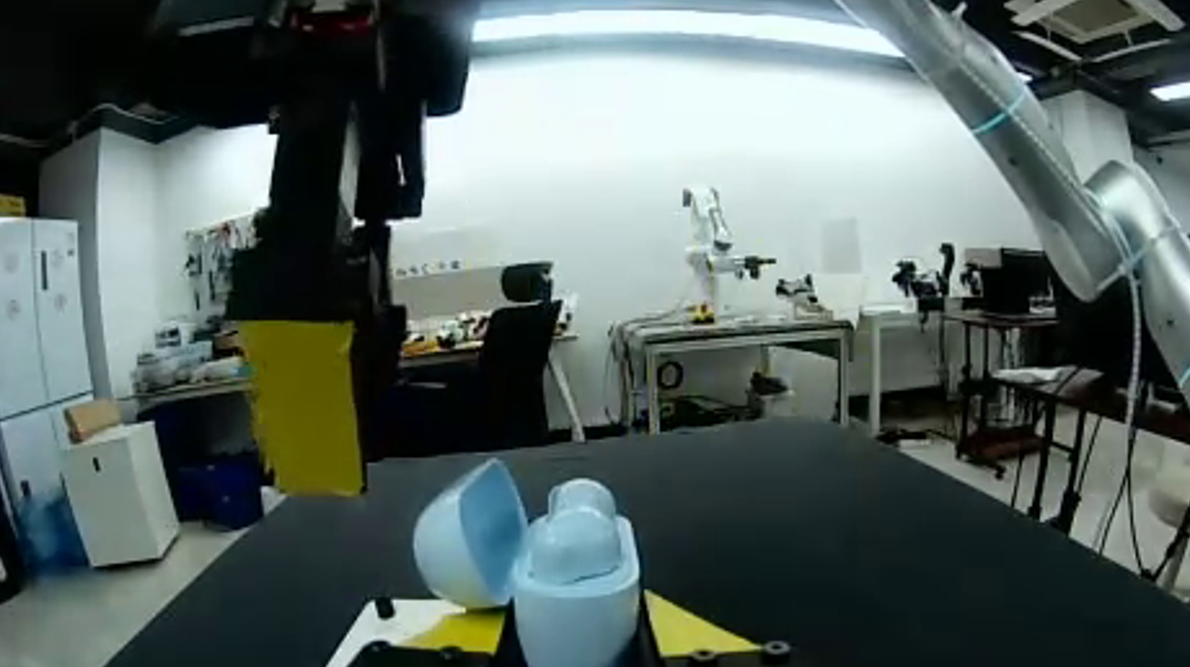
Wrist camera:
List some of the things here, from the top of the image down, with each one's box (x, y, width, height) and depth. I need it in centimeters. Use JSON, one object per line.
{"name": "black computer monitor", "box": [980, 248, 73, 67], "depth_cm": 212.7}
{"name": "black office chair", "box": [373, 300, 188, 158], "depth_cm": 210.3}
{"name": "white workbench", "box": [621, 315, 233, 119], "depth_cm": 226.2}
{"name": "blue plastic bin", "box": [204, 455, 60, 75], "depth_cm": 230.8}

